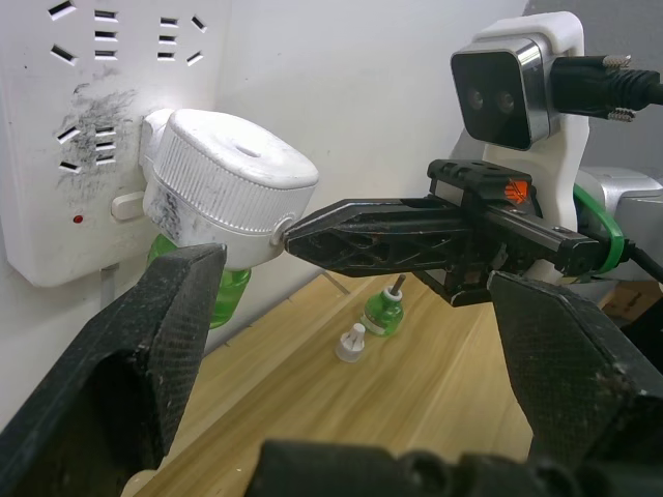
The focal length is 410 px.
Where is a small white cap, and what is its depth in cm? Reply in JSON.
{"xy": [351, 343], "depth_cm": 41.1}
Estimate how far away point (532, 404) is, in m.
0.081
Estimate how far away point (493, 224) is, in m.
0.158
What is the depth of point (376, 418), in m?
0.359
